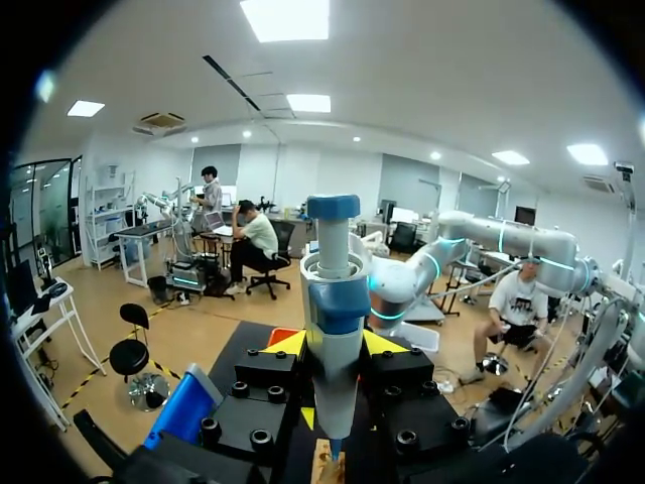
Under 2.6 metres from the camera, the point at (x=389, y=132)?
No.
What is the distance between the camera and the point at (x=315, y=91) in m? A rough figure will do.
Roughly 2.2 metres.
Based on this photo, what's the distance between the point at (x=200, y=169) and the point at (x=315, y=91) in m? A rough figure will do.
Roughly 4.5 metres.
